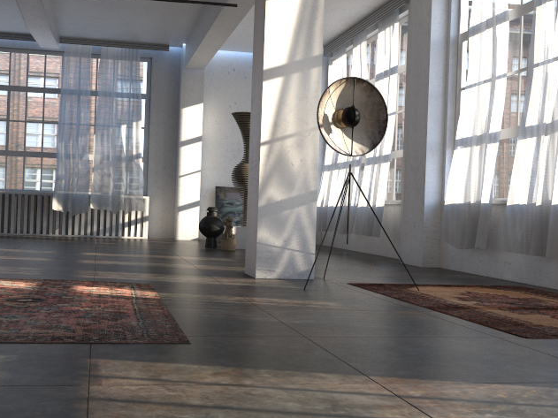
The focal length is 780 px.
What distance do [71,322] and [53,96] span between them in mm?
12261

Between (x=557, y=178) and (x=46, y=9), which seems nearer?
(x=557, y=178)

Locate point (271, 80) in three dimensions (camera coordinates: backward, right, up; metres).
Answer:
(-7.59, -0.07, 1.24)

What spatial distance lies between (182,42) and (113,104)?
1873 millimetres

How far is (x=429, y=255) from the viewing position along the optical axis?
1020 cm

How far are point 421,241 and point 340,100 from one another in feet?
11.4

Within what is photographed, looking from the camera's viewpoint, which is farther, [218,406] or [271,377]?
[271,377]

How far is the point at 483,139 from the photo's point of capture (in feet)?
29.7

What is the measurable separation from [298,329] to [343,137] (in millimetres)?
3285

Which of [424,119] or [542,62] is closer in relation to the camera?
[542,62]

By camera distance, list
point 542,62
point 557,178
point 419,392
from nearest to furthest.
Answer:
1. point 419,392
2. point 557,178
3. point 542,62

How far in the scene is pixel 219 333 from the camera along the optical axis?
13.5ft

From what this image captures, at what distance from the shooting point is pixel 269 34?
24.9 feet

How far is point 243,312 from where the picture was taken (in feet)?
16.4

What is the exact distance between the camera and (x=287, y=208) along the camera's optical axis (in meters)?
7.63

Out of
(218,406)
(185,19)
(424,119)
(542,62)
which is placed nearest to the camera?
(218,406)

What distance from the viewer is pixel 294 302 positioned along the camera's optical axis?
18.5ft

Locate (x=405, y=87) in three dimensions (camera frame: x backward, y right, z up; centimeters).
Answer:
(-1219, 195, 189)

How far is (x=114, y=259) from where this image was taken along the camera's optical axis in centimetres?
942

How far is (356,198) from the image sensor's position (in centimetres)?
1318

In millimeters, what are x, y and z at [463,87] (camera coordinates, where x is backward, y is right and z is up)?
(-9964, 2321, 1525)

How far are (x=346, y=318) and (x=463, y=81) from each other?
590cm

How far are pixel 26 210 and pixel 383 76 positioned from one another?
7.46 meters
